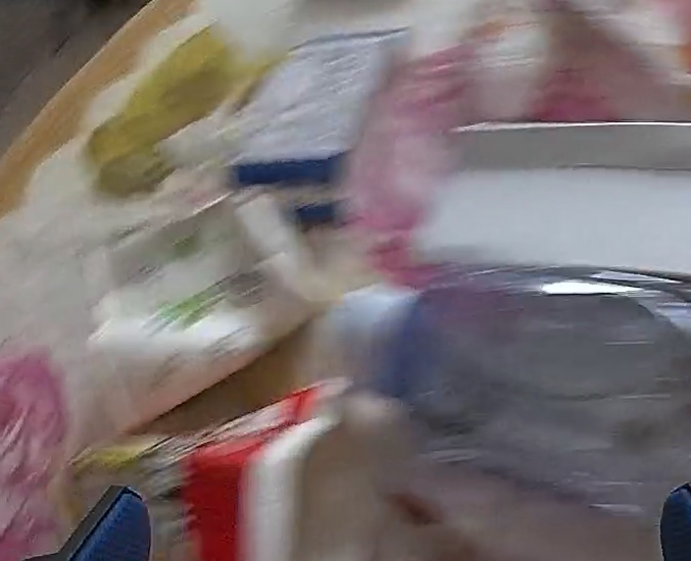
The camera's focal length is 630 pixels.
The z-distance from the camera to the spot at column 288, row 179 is 0.253 m.
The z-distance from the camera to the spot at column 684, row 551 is 0.089 m.
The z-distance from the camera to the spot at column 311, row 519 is 0.150 m.
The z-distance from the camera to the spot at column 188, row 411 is 0.206 m.
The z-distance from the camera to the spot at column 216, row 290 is 0.225 m.
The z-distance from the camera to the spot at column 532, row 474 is 0.140 m.
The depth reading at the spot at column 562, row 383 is 0.137 m.
